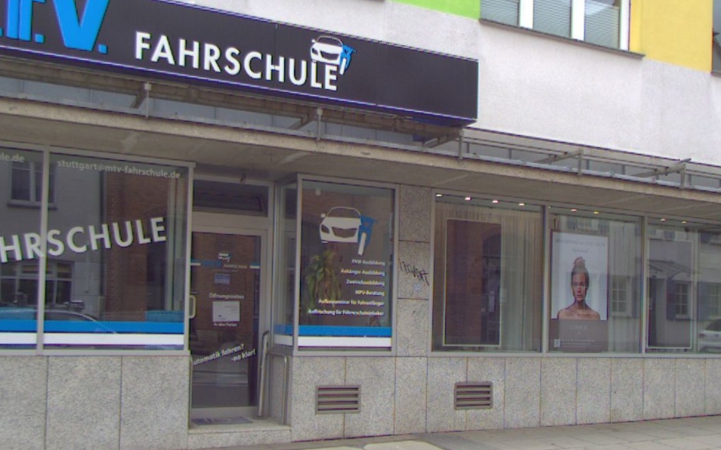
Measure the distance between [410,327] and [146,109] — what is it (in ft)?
11.6

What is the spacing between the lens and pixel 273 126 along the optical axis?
21.6 ft

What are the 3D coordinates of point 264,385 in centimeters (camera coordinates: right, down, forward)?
(-106, 170, 808)

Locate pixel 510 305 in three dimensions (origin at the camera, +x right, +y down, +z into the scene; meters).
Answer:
(1.95, 1.01, 9.73)

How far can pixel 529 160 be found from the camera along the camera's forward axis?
7.80 metres

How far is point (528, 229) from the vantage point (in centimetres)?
997

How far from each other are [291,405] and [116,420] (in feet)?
5.70

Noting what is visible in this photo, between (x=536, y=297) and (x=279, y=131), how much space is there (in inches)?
157

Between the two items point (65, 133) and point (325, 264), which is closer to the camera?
point (65, 133)

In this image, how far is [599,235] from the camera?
32.8 feet

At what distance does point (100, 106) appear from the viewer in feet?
19.4

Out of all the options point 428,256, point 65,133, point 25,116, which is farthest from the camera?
point 428,256

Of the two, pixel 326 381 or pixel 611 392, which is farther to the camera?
pixel 611 392

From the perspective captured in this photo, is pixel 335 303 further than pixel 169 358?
Yes

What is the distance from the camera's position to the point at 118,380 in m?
6.73

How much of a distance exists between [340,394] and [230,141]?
284 centimetres

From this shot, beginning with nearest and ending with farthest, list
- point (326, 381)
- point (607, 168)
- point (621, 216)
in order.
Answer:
point (326, 381) < point (607, 168) < point (621, 216)

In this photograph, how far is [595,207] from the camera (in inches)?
392

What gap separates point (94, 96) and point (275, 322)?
287cm

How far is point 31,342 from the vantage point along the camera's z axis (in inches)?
253

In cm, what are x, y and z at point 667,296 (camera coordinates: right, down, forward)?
(1087, 247, 2668)

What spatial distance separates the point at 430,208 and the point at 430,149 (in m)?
1.97

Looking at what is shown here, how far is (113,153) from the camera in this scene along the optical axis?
6.86 meters
